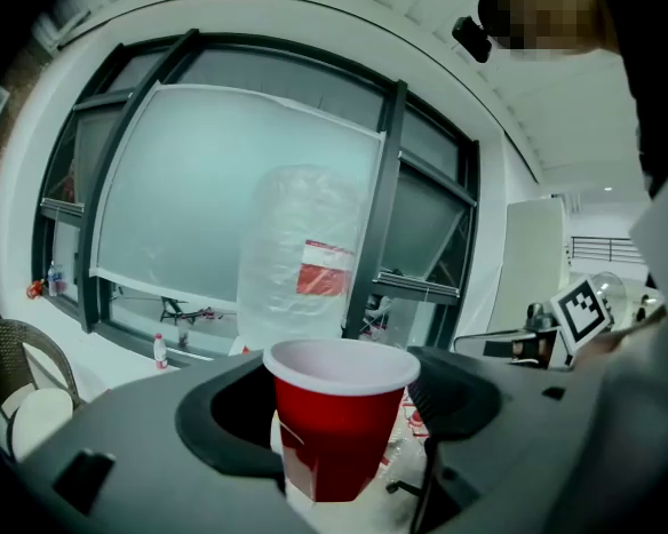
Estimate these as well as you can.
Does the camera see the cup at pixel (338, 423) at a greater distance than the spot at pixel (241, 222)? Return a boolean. False
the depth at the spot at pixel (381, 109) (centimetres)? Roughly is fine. 102 centimetres.
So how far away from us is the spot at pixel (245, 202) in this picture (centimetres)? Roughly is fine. 80 centimetres.
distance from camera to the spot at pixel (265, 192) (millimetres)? 308 millimetres.
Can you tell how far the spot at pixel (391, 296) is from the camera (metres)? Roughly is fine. 1.02 metres.
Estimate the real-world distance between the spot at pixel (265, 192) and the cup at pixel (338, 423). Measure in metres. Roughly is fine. 0.35 metres.
